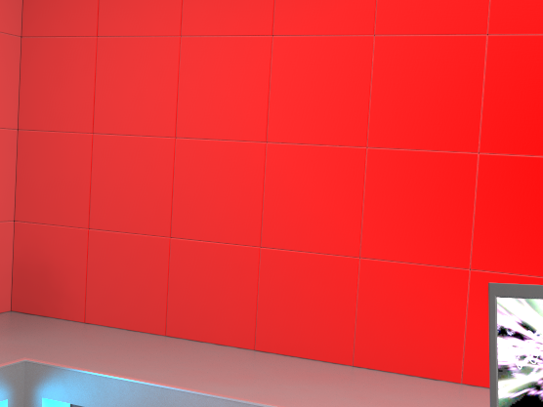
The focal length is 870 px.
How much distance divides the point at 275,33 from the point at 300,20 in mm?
135

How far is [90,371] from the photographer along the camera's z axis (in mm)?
3586

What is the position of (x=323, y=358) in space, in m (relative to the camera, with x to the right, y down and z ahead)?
(0.24, 0.72, 4.00)

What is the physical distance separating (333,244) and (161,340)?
3.30 feet

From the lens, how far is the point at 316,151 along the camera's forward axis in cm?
400

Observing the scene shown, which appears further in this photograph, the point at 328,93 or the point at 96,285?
the point at 96,285

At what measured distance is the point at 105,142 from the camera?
449cm

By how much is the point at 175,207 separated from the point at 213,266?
1.18 feet

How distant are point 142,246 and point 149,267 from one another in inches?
4.6

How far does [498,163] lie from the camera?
3648 millimetres

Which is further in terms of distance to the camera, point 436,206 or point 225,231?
point 225,231

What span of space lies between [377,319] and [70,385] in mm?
1366

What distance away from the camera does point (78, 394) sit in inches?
142

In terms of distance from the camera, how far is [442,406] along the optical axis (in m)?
3.37

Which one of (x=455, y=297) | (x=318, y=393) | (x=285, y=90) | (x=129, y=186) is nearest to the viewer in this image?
(x=318, y=393)

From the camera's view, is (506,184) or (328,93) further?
(328,93)

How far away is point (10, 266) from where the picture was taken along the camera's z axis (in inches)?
187

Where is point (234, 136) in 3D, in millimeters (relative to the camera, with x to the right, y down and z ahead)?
(-176, -324, 4172)

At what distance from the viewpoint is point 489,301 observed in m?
1.57

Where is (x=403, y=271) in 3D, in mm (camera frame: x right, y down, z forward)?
(587, 304, 3834)

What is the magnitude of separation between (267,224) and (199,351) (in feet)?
2.22

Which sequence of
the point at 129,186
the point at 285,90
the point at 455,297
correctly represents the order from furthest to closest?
the point at 129,186, the point at 285,90, the point at 455,297

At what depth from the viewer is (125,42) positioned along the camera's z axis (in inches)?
174
